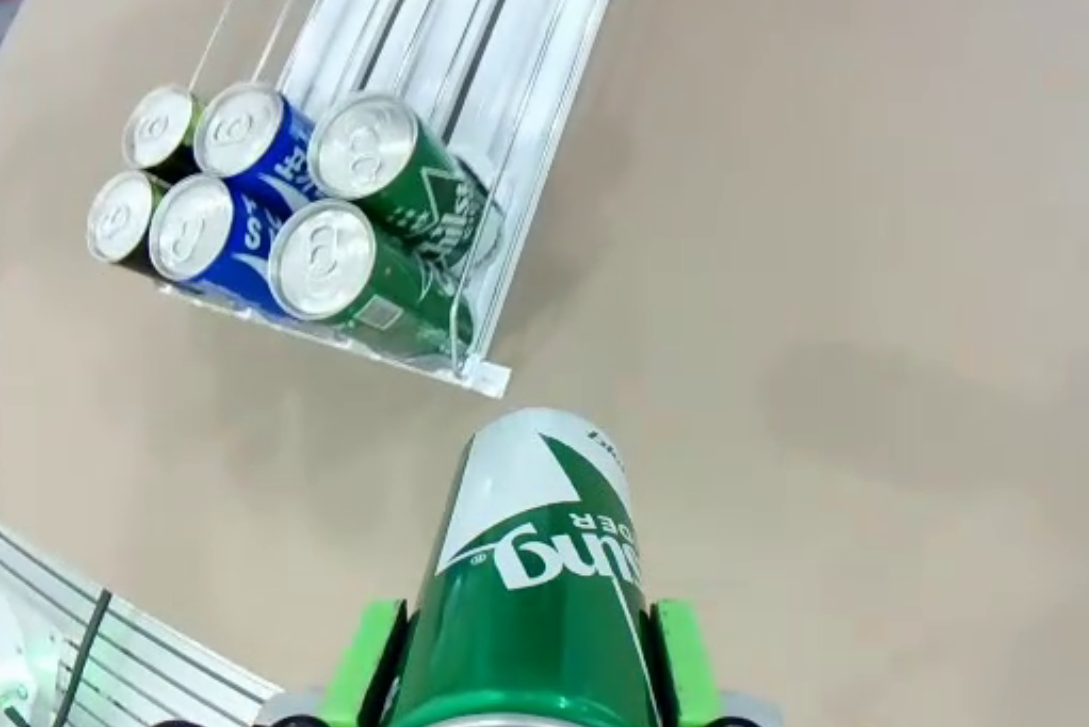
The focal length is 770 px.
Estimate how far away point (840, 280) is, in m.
0.383
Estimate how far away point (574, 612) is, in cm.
12.4
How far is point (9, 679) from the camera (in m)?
0.655
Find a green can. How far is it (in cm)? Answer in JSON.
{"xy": [339, 271], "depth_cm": 30.9}
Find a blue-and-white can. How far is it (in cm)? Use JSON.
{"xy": [212, 233], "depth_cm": 32.7}
